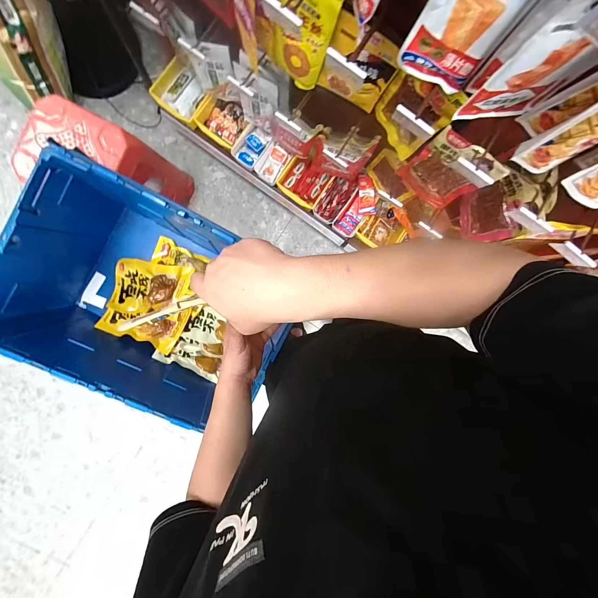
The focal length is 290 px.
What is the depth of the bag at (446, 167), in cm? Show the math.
Opposite edges: (420, 199), (480, 146)
True span: about 20.7 cm
Span in pixels = sqrt((480 - 420)^2 + (199 - 146)^2) = 80 px
Distance = focal length * true span / span in pixels = 290 * 20.7 / 80 = 75.0 cm
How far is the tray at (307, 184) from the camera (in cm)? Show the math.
Opposite edges: (284, 169), (321, 193)
True span: about 17.8 cm
Span in pixels = sqrt((321 - 284)^2 + (193 - 169)^2) = 44 px
Distance = focal length * true span / span in pixels = 290 * 17.8 / 44 = 117.3 cm
